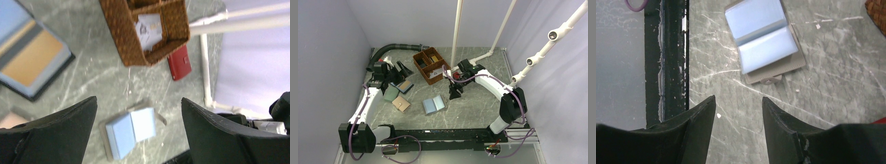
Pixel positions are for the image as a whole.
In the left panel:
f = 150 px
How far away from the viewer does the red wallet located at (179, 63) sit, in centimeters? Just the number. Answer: 47.1
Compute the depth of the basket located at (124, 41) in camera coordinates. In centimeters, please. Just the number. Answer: 30.4
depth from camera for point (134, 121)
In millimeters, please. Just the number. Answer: 381
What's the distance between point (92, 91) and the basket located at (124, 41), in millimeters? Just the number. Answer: 123
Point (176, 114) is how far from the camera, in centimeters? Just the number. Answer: 54.5
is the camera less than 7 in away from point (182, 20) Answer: No.
